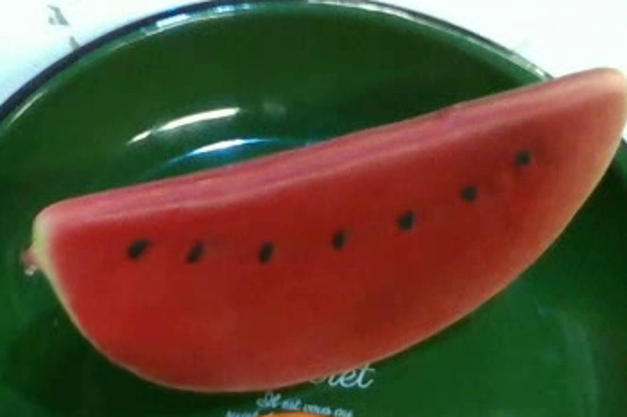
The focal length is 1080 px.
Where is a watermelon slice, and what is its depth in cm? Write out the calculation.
Position in the image: (305, 262)
Opposite edges: (71, 318), (589, 190)
Size in the image = sqrt((589 - 71)^2 + (318 - 190)^2) = 534 px
Physical size ≈ 13.9 cm
Depth = focal length * physical size / size in the image = 1080 * 13.9 / 534 = 28.1 cm
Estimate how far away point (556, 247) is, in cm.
32.7
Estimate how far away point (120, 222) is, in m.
0.247
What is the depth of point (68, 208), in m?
0.245
